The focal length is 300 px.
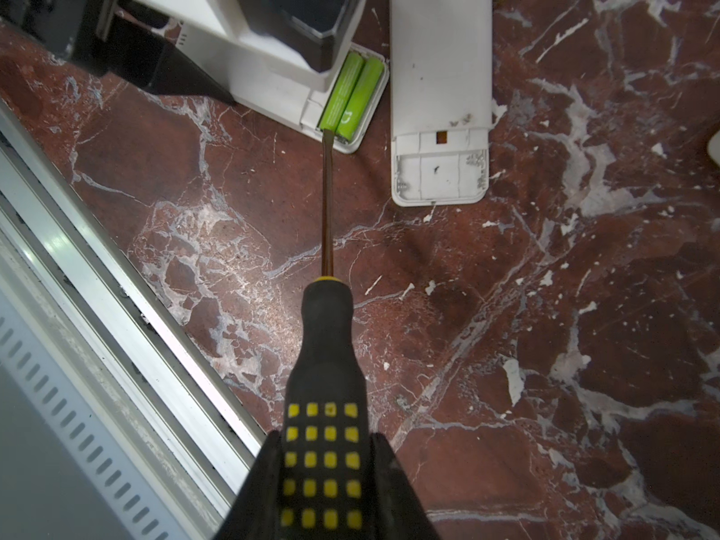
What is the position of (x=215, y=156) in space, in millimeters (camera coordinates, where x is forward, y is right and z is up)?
(196, -99, 72)

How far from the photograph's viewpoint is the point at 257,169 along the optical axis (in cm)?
19.7

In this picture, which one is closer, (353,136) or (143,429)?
(353,136)

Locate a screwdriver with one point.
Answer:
(326, 345)

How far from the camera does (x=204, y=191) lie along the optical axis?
0.649 feet

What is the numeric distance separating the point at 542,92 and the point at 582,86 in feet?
0.07

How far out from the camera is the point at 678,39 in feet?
0.63

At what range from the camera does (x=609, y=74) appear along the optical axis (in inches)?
7.58

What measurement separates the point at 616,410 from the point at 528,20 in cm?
22.2

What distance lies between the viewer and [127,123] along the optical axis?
19.5 cm

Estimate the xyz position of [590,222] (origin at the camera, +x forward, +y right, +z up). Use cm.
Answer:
(19.8, 13.3, 2.6)

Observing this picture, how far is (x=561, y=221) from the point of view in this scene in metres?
0.20

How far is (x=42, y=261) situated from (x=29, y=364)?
0.251ft

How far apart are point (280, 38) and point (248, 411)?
205 mm

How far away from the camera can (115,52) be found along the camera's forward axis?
0.395 ft

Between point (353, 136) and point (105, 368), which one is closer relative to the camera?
point (353, 136)

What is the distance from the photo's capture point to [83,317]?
0.20 metres
